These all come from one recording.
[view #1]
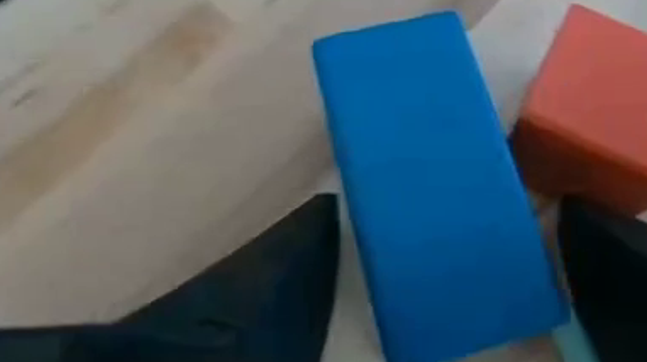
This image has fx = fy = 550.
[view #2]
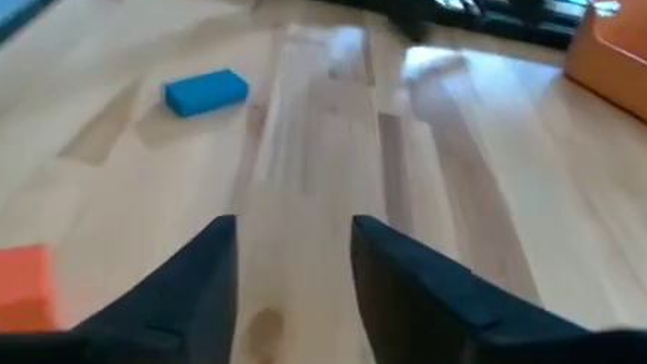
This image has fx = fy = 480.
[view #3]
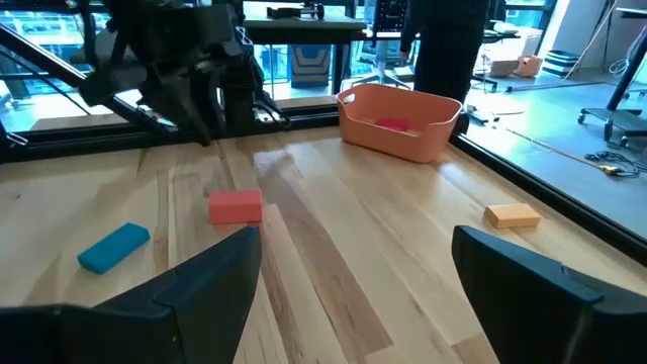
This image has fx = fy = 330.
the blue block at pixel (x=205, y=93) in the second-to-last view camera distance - 36 cm
